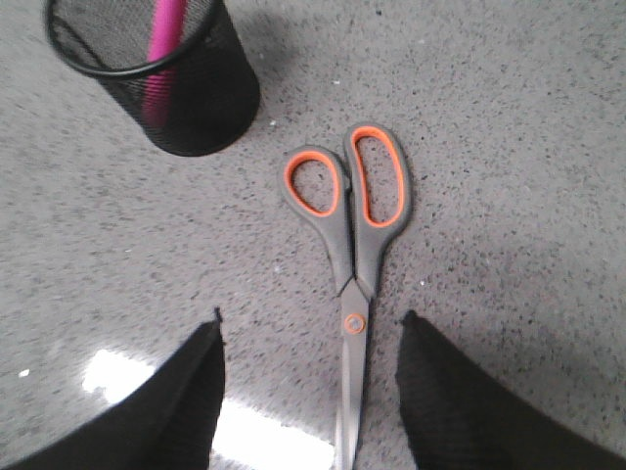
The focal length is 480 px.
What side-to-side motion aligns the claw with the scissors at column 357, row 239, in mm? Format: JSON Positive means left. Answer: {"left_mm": -24}
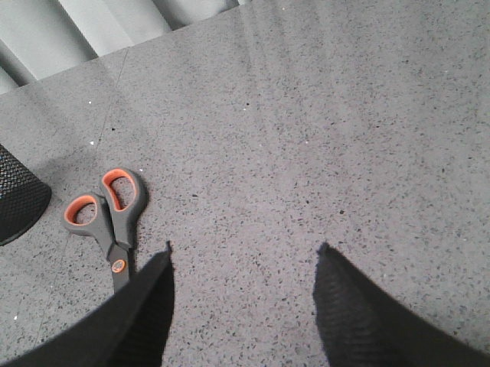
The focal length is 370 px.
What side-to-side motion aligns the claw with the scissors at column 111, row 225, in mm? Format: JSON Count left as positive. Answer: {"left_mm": 115}
